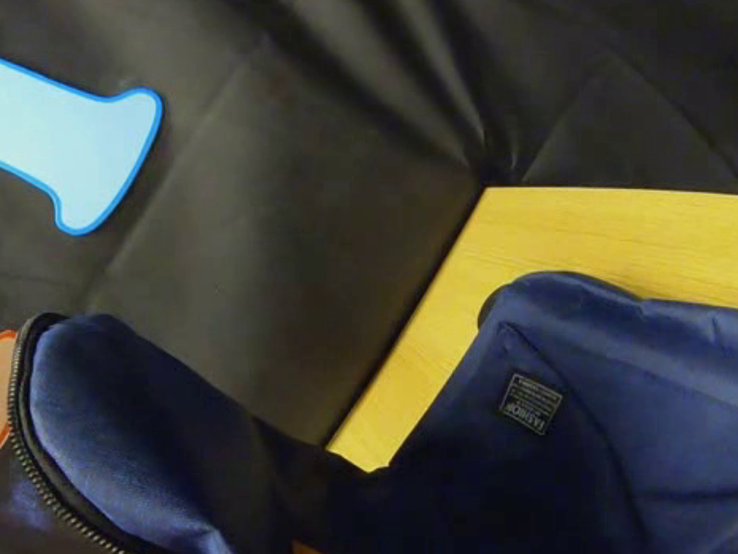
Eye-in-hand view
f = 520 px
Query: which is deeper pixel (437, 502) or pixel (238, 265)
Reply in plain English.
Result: Pixel (238, 265) is the farther one.
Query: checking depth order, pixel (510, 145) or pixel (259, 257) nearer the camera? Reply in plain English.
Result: Should be pixel (259, 257).
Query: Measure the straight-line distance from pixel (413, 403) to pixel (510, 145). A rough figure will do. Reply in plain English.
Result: Somewhere around 36 cm.
